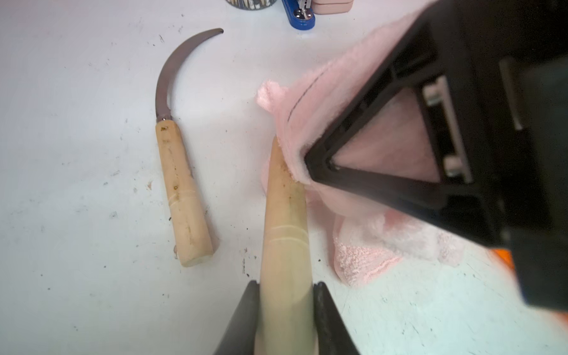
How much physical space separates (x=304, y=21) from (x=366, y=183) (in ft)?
0.948

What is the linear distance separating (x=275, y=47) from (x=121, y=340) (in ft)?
1.036

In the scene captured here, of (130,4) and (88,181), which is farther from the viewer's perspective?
(130,4)

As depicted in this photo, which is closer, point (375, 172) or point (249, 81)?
point (375, 172)

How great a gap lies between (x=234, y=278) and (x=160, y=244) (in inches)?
2.61

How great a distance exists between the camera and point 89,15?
284 millimetres

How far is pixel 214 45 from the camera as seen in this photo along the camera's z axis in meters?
0.275

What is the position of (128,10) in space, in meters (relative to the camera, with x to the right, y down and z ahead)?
(-0.221, -0.221, 0.293)

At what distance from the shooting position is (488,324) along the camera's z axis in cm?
16.6

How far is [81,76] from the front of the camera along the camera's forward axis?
0.239 meters

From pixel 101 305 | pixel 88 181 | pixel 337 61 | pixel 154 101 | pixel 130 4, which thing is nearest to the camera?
pixel 337 61

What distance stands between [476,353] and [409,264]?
0.067 m

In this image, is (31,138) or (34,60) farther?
(34,60)

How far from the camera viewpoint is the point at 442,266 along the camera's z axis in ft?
0.596

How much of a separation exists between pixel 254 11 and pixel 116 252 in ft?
1.094

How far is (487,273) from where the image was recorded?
0.182m

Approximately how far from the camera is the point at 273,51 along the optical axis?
278mm

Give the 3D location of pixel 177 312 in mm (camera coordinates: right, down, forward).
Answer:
(-78, 92, 156)

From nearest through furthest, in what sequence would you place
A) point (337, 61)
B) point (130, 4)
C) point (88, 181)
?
point (337, 61)
point (88, 181)
point (130, 4)

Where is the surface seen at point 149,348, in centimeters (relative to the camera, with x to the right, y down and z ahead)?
(-9.2, 11.0, 14.7)

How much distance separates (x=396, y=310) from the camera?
0.545 feet

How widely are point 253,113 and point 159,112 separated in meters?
0.097

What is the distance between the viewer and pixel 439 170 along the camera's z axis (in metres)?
0.069
